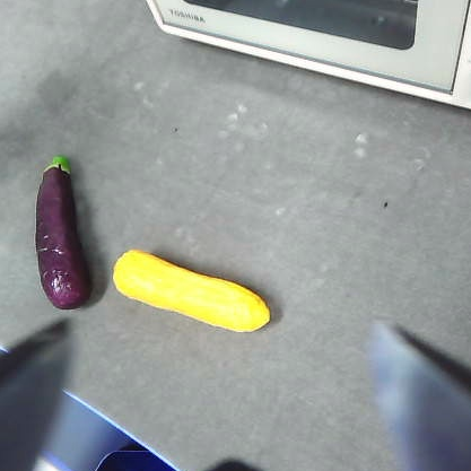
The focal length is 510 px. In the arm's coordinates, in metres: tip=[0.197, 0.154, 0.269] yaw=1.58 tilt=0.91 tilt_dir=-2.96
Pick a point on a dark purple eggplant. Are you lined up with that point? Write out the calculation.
Dark purple eggplant: at (61, 259)
Spot straight below the gripper: (297, 452)
Error right in the picture ~ -0.185 m
Error up in the picture ~ 0.146 m
Picture right, in the arm's axes = (cos(yaw), sin(yaw)) = (cos(1.58), sin(1.58)) = (-0.009, 1.000)
Picture up, in the arm's axes = (-sin(yaw), cos(yaw)) = (-1.000, -0.009)
Move = error right * picture right + error up * picture up = -0.185 * (-0.009, 1.000) + 0.146 * (-1.000, -0.009) = (-0.144, -0.186) m
New position = tip + move = (0.197, 0.154) + (-0.144, -0.186) = (0.053, -0.032) m
Length of the move = sqrt((-0.144)**2 + (-0.186)**2) = 0.235 m
Lined up (within 0.02 m)? 0.235 >= 0.02, so no
